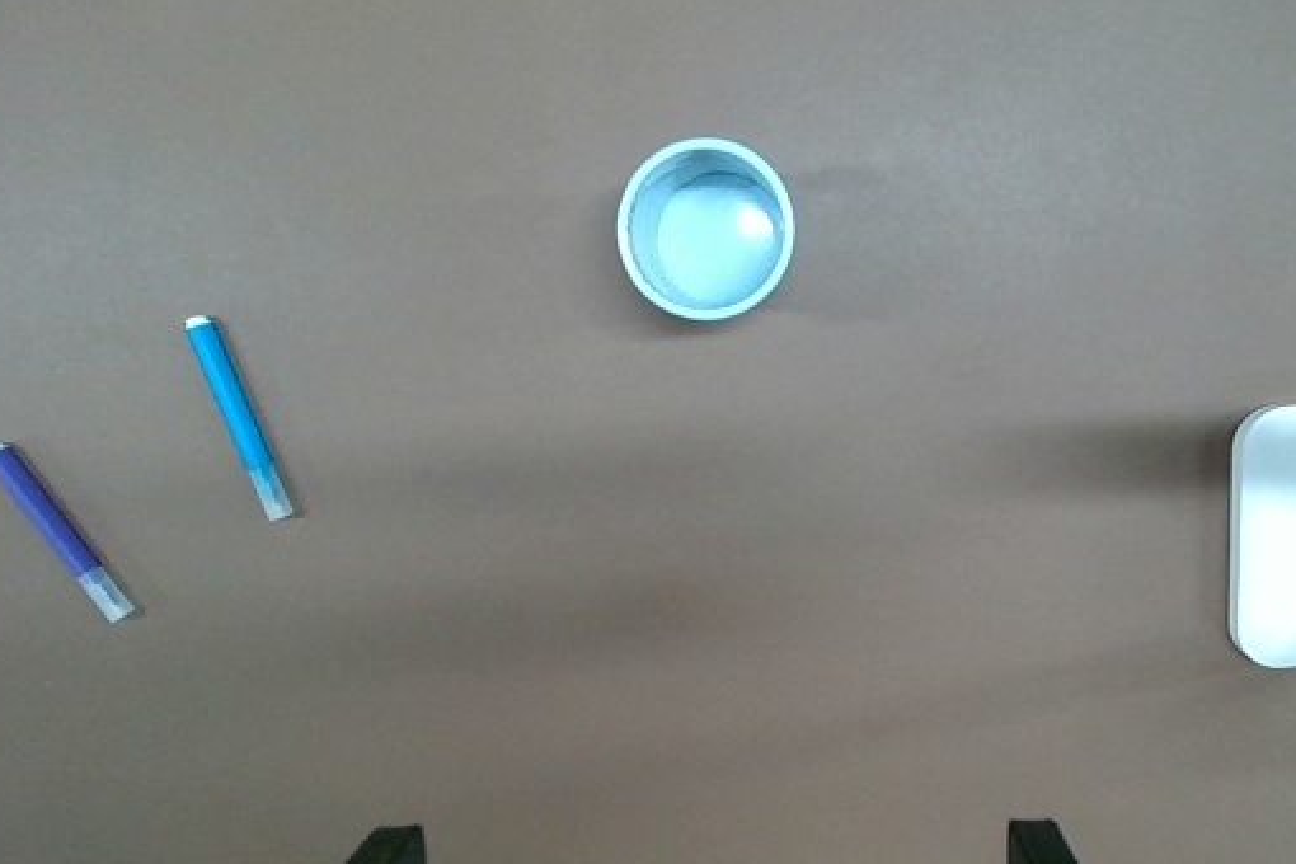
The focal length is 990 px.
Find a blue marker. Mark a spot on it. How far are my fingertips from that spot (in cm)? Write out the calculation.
Where the fingertips would meet: pixel (719, 839), depth ≈ 16.4 cm
Blue marker: pixel (204, 336), depth ≈ 59.0 cm
Ahead = object depth - fingertip depth = 59.0 - 16.4 = 42.6 cm
Right of the fingertips ≈ -34.0 cm
Down from the fingertips ≈ -14.7 cm
Distance = √(ahead² + right² + down²) = √(42.6² + (-34.0)² + (-14.7)²) = 56.5 cm
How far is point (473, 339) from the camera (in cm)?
60.2
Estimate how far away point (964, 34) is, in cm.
56.5
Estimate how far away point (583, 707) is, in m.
0.65
